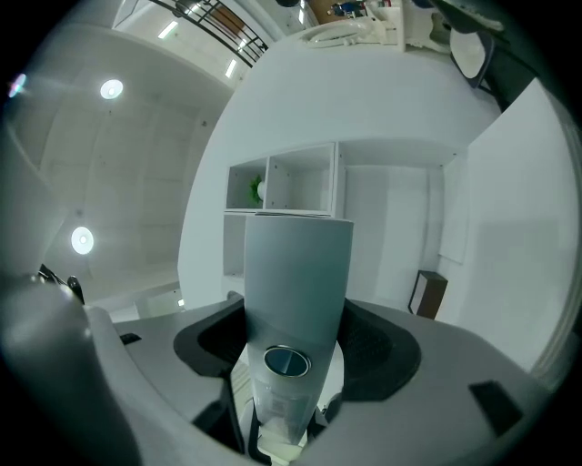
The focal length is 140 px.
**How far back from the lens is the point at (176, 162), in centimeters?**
About 269.3 centimeters.

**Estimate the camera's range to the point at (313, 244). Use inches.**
About 2.7 inches.

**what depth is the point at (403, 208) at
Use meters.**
About 0.527 meters.

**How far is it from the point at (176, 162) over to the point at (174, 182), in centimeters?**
About 52.5 centimeters.

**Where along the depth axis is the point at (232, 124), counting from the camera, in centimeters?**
About 104.1 centimeters.

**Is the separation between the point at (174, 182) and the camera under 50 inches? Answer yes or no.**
No.

